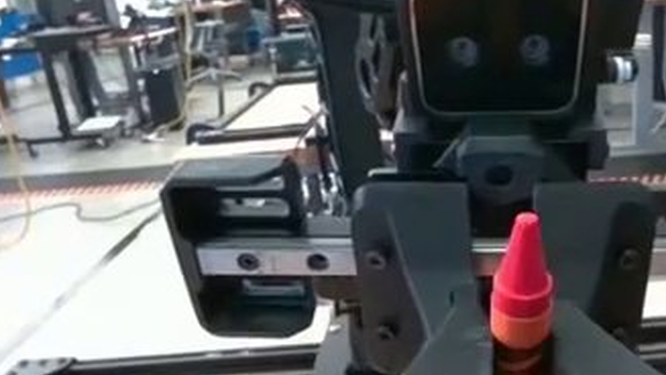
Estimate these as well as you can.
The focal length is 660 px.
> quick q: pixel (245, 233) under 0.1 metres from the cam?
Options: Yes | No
No
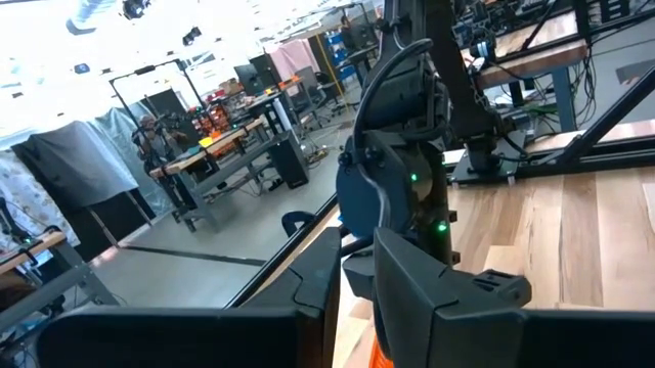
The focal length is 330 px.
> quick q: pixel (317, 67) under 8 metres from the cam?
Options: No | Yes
Yes
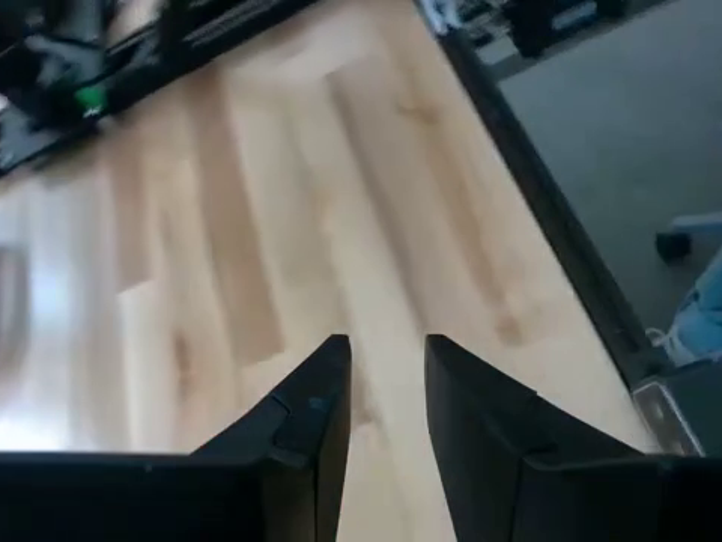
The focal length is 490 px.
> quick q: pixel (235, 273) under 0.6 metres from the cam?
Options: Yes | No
Yes
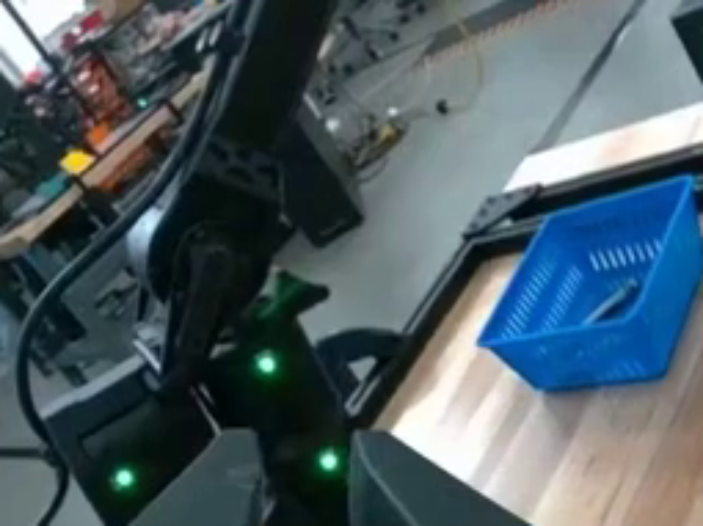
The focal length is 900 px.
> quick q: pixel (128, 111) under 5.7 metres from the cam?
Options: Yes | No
Yes
